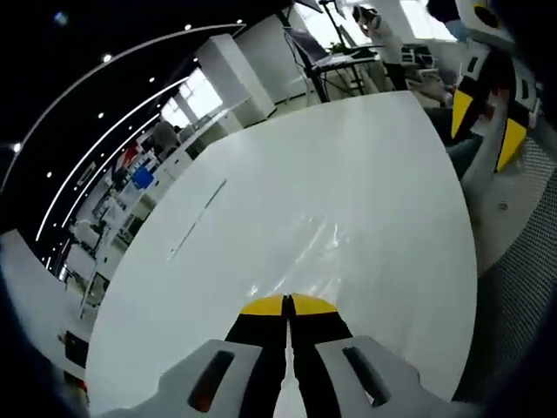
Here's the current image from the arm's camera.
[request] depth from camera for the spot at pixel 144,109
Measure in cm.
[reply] 408.8 cm
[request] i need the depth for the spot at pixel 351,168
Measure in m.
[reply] 0.320 m
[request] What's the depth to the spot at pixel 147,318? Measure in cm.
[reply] 29.7 cm
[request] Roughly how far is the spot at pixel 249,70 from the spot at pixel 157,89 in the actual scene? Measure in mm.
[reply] 2957 mm
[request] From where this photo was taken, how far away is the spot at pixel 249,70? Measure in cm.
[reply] 356.4 cm
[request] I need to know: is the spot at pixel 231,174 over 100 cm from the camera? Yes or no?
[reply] no
